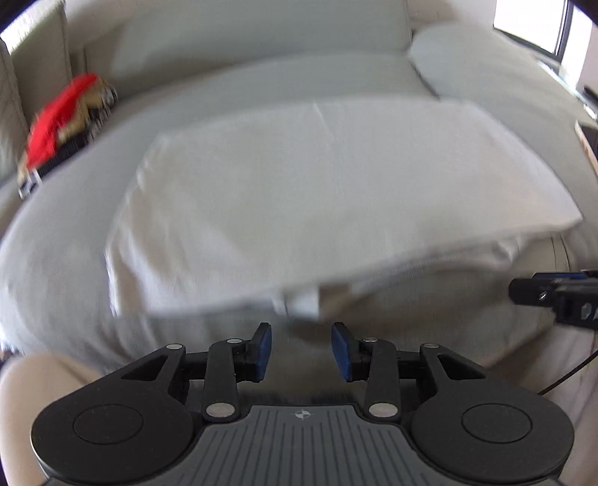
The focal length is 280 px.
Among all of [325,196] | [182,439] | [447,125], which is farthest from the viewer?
[447,125]

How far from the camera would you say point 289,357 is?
0.158 metres

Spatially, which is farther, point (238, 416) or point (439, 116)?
point (439, 116)

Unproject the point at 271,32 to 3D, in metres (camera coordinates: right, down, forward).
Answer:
(-0.073, -0.520, 0.465)

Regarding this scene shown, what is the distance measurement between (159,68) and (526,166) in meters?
0.766

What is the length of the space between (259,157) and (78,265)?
0.195m

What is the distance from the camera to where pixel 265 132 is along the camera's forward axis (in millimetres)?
274

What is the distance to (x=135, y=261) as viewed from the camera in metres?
0.177

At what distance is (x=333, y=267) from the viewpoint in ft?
0.533

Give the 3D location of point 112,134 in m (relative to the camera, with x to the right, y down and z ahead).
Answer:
(-0.349, -0.233, 0.377)

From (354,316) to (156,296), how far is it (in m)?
0.129

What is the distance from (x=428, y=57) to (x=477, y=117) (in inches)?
9.84

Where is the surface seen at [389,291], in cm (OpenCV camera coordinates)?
(5.0, 1.7, 15.7)

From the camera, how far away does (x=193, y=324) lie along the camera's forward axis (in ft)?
0.526

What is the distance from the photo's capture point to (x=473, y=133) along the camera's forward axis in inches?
10.02

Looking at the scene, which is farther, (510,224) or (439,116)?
(439,116)

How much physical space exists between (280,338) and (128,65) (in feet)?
2.582

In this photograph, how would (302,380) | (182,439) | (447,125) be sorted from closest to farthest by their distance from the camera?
(182,439) < (302,380) < (447,125)

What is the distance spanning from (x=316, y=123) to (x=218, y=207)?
0.156 meters

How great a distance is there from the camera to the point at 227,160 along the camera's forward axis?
239 millimetres

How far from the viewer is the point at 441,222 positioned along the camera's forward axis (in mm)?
170

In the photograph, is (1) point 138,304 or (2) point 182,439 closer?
(2) point 182,439

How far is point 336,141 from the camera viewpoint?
246 millimetres
